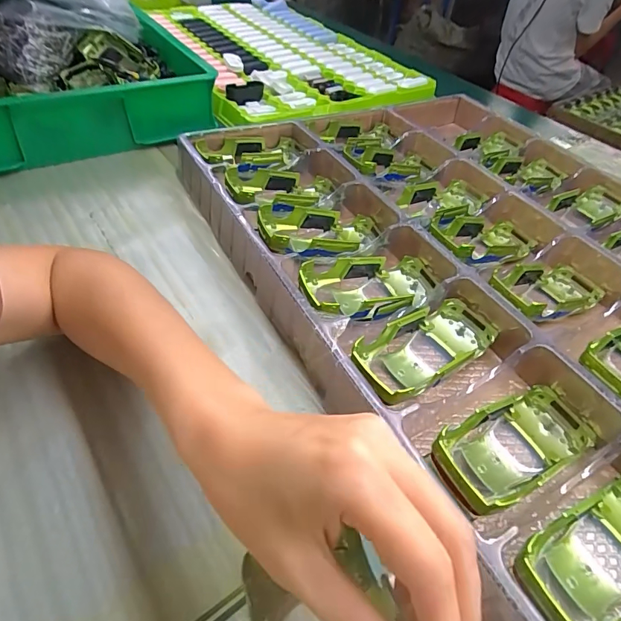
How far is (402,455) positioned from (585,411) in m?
0.221

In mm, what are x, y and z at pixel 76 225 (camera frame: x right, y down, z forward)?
(-240, -88, 434)

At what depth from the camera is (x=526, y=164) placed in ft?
1.851

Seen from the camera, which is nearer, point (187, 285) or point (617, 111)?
point (187, 285)

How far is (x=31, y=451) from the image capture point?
276mm

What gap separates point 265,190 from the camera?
0.461 m

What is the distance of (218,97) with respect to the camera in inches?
25.42

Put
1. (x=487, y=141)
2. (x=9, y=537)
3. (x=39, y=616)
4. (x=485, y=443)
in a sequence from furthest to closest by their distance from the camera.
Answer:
(x=487, y=141) > (x=485, y=443) > (x=9, y=537) > (x=39, y=616)

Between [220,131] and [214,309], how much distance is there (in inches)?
9.86

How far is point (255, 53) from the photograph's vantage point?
797mm

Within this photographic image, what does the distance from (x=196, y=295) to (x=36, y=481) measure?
0.180 metres

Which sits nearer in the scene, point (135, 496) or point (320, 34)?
point (135, 496)

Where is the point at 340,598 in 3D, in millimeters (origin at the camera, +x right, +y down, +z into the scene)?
(10, 96, 143)

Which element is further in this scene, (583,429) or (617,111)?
(617,111)

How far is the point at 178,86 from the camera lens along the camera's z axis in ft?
1.670

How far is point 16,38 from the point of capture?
0.516m

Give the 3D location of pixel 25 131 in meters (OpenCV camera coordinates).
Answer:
(-0.310, -0.196, 0.458)

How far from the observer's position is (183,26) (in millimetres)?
836

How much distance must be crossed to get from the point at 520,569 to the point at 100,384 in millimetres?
286

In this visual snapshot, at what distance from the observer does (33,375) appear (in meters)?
0.312

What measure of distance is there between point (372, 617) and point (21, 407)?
0.272m

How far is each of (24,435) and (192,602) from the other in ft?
0.508

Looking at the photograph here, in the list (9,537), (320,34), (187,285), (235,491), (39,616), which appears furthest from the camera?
(320,34)
